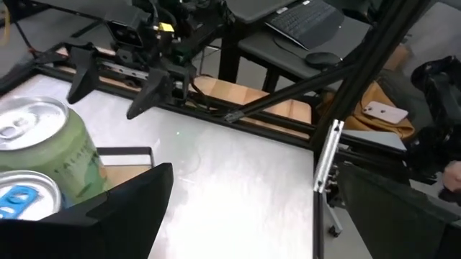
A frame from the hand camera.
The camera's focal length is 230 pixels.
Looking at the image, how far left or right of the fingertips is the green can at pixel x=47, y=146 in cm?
left: 13.9
